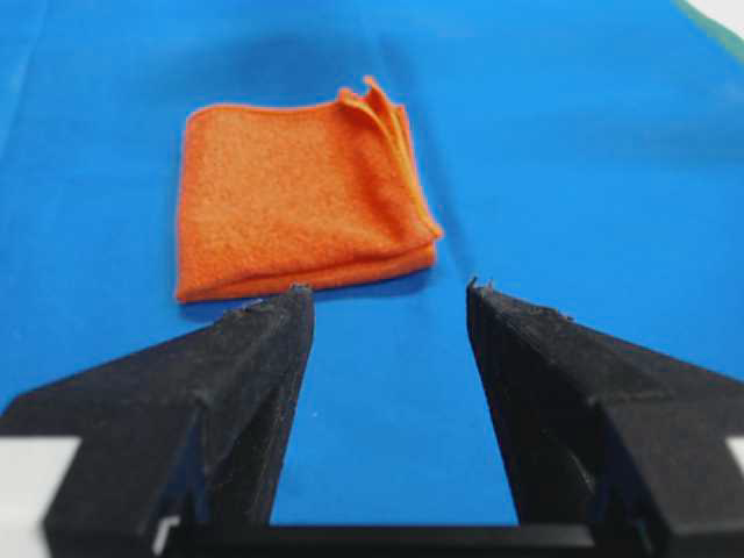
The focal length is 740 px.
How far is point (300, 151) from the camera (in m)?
0.447
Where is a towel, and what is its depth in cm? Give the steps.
Location: (306, 194)
Edge pixels: (177, 214), (415, 171)
Size in pixels = sqrt((415 - 177)**2 + (214 - 171)**2) = 242 px
True size ~ 13.5 cm
Distance = focal length * true size / size in pixels = 740 * 13.5 / 242 = 41.3 cm
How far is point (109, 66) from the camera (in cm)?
53.4
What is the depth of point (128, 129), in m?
0.483
